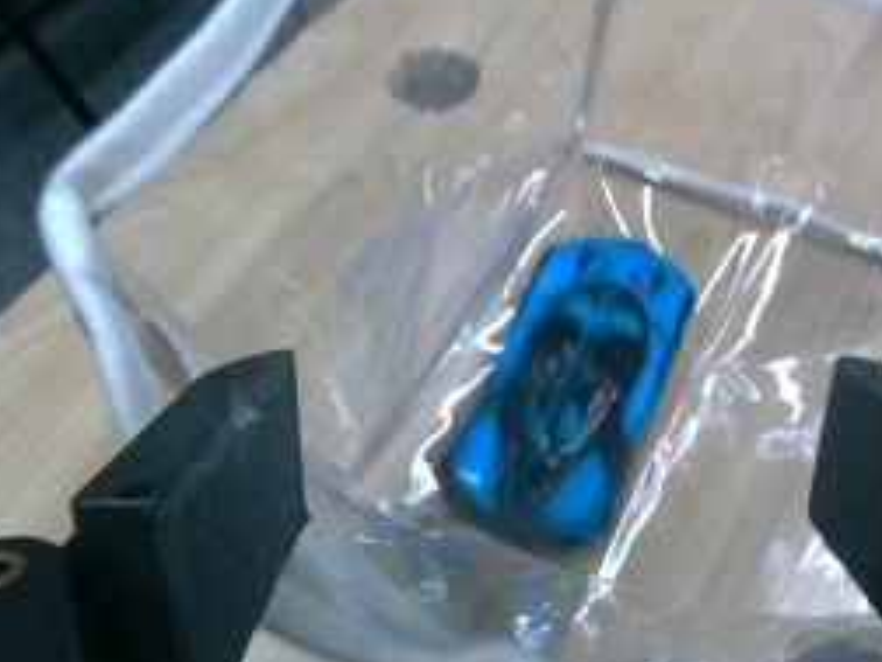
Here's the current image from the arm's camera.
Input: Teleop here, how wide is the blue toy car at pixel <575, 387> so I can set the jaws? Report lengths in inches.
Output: 2.4in or so.
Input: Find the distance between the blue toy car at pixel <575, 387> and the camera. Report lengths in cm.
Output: 28.2cm from the camera.
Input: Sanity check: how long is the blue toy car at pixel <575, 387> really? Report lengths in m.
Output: close to 0.126m
